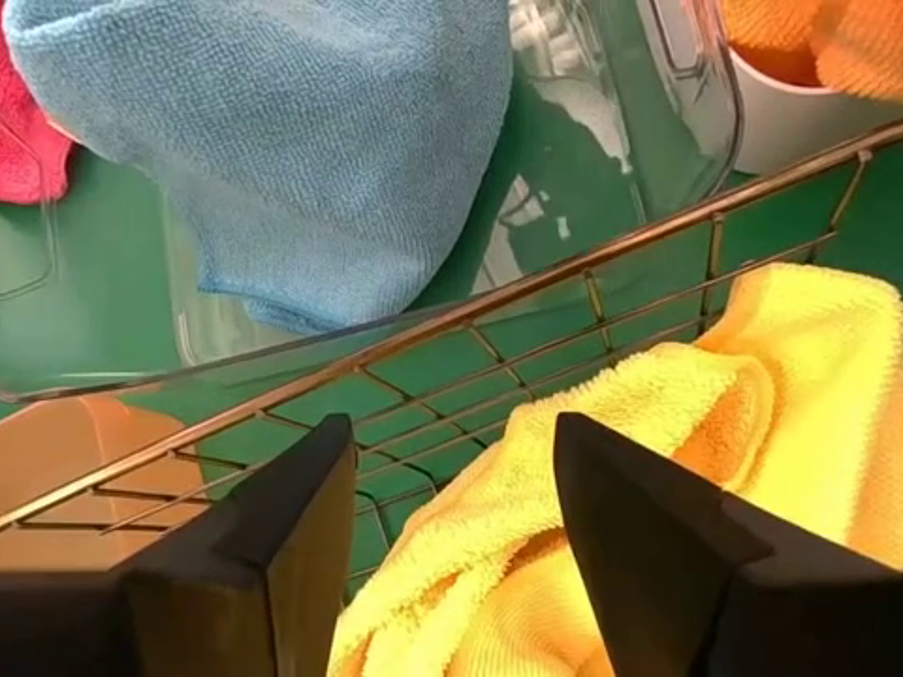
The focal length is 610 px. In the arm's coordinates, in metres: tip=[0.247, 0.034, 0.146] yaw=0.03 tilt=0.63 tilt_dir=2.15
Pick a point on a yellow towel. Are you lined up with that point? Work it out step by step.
Yellow towel: pixel (777, 405)
Going straight down, the gripper lands at: (544, 438)
Offset right in the image ~ 0.062 m
Offset up in the image ~ 0.009 m
Image right, in the arm's axes = (cos(yaw), sin(yaw)) = (cos(0.03), sin(0.03)) = (1.000, 0.030)
Image up, in the arm's axes = (-sin(yaw), cos(yaw)) = (-0.030, 1.000)
Move = offset right * image right + offset up * image up = 0.062 * (1.000, 0.030) + 0.009 * (-0.030, 1.000) = (0.062, 0.011) m
New position = tip + move = (0.247, 0.034) + (0.062, 0.011) = (0.309, 0.045) m
Length of the move = sqrt(0.062**2 + 0.011**2) = 0.063 m
Lined up (within 0.02 m)? 0.063 >= 0.02, so no
